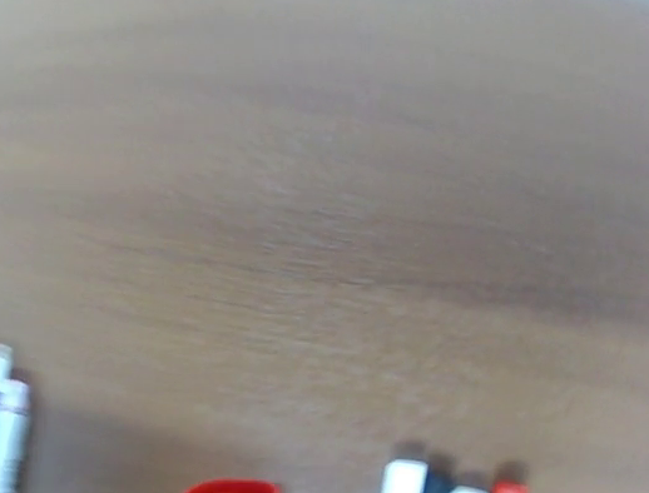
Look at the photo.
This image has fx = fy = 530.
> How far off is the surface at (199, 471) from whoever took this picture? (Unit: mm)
238 mm.
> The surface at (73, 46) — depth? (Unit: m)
0.326 m.
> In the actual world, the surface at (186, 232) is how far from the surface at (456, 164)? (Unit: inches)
5.8 in.
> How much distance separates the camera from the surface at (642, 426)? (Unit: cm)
22.2 cm.
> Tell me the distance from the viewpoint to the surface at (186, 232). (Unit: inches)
10.8 in.
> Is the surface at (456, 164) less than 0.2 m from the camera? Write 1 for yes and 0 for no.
0
